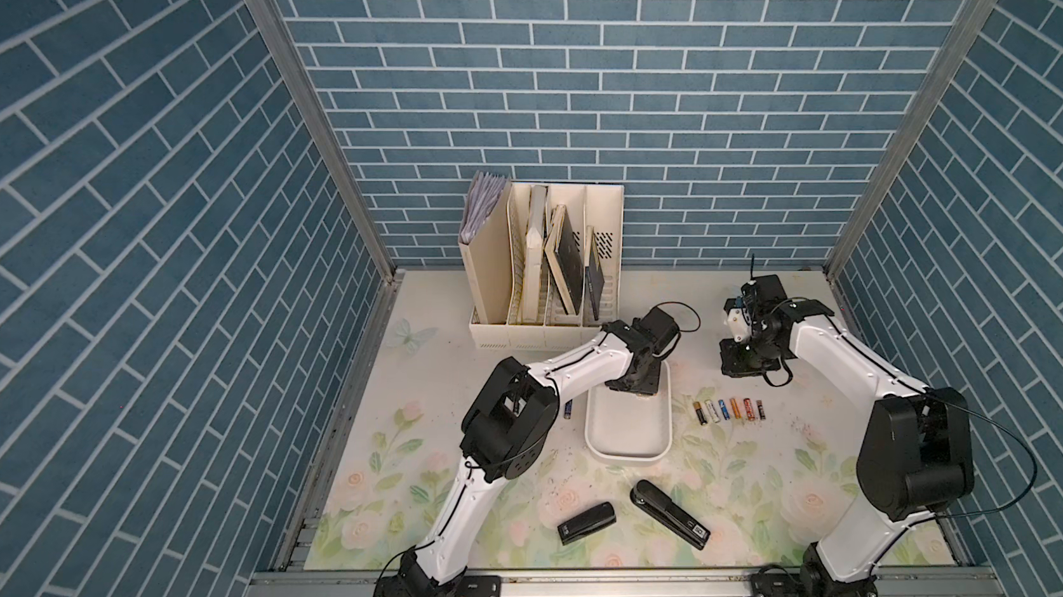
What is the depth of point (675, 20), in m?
0.813
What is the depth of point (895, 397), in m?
0.501
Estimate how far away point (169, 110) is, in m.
0.622
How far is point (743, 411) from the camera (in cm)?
97.3
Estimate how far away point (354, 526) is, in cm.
82.6
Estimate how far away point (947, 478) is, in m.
0.487
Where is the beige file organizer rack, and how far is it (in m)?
(541, 272), 0.989 m
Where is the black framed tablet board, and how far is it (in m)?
(564, 260), 1.008 m
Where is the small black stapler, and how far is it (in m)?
(602, 516), 0.812 m
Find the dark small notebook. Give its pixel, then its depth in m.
(595, 280), 1.191 m
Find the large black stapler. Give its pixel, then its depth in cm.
(644, 495), 81.3 cm
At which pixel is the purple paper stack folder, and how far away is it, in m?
(488, 188), 0.969 m
